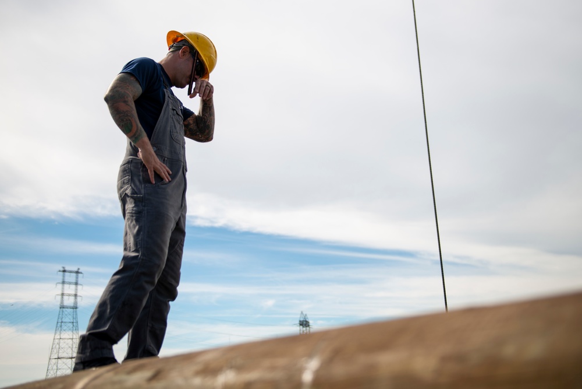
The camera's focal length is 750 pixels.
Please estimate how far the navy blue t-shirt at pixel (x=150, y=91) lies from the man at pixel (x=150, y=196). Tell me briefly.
Best guess: 0.61 m.
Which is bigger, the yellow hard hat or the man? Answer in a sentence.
my pick is the man
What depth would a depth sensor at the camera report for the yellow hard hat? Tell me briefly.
4.21 m.
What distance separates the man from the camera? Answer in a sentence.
The camera is 3.57 m from the man.
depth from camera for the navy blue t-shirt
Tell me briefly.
3.86 m.
